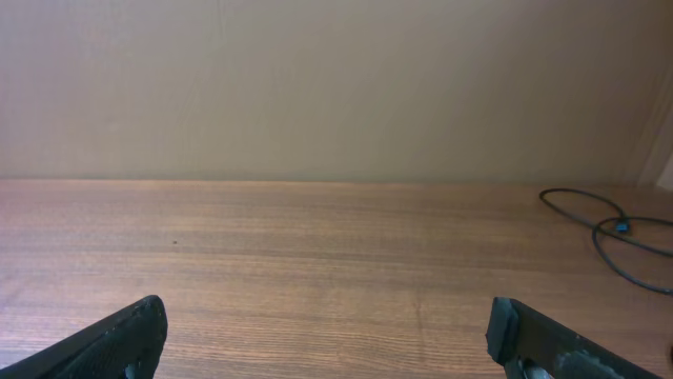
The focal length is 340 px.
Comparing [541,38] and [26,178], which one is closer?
[541,38]

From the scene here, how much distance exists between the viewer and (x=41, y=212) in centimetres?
55.2

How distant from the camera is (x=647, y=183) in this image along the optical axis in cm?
62.1

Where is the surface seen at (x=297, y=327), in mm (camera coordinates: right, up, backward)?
(-35, -135, -331)

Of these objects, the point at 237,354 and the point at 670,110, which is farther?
the point at 670,110

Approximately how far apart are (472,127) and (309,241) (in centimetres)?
36.0

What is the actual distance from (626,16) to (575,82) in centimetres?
10.8

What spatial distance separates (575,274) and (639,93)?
0.383 metres

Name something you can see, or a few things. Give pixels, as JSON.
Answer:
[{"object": "cable", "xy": [609, 227]}]

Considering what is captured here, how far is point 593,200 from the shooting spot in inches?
22.12

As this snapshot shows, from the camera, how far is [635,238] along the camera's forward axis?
458mm

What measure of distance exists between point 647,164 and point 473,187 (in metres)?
0.321

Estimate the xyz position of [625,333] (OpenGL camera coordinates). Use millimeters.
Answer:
(276, -136, -319)

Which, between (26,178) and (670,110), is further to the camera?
(26,178)

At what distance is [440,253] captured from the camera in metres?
0.438

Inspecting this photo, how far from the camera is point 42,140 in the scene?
2.147 feet

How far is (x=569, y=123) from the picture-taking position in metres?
0.591

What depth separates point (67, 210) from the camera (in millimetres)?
558
